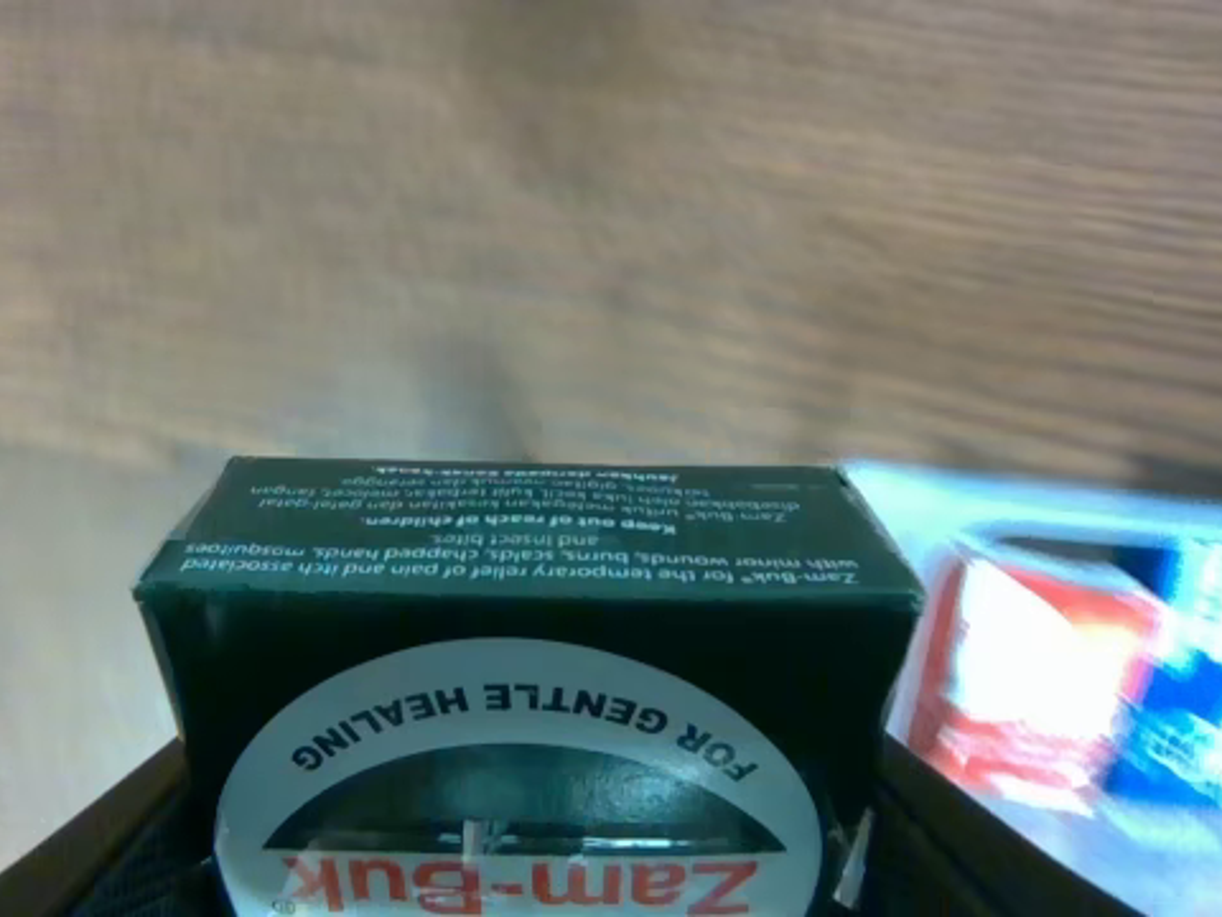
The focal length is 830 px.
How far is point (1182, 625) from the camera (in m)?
0.28
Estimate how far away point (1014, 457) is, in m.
0.30
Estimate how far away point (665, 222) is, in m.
0.29
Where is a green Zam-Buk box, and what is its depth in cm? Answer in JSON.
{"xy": [528, 671], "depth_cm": 6.4}
